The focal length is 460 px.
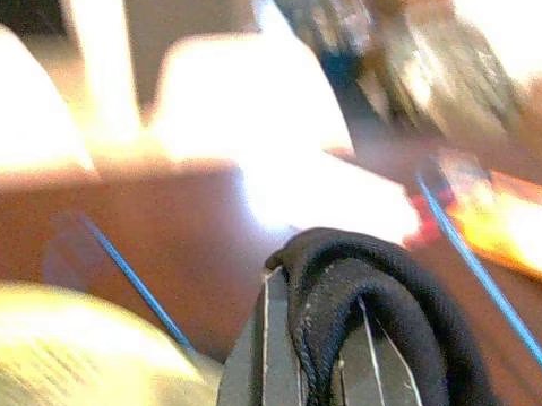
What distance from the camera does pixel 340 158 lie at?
68.3cm

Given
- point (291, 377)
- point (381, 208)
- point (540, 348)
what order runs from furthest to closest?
point (381, 208) > point (540, 348) > point (291, 377)

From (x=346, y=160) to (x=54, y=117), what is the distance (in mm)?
448

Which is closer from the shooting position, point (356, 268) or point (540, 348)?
point (356, 268)

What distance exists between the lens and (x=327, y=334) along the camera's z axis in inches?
2.94

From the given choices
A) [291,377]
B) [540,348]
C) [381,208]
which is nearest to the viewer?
[291,377]

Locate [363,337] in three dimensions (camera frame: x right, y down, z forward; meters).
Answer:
(0.016, 0.023, 0.077)

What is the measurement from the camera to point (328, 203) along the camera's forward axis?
22.68 inches

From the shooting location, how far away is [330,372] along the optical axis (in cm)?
7.2

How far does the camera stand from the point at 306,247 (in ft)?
0.307

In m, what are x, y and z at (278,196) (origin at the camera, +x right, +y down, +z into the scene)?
(0.010, -0.008, 0.584)

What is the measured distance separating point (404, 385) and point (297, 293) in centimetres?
2.4

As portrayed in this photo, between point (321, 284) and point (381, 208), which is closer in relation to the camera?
point (321, 284)

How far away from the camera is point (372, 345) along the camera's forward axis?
7.5 centimetres

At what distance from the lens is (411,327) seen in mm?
84

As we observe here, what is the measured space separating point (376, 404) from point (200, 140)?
0.715 metres

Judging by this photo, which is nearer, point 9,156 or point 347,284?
point 347,284

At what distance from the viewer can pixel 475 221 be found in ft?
1.822

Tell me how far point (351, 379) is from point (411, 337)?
2.0 centimetres

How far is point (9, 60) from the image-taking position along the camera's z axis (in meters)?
0.695

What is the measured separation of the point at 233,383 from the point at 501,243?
1.716 feet

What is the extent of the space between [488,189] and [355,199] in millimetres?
184

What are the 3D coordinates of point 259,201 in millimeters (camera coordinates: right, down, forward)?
(-14, -1, 572)
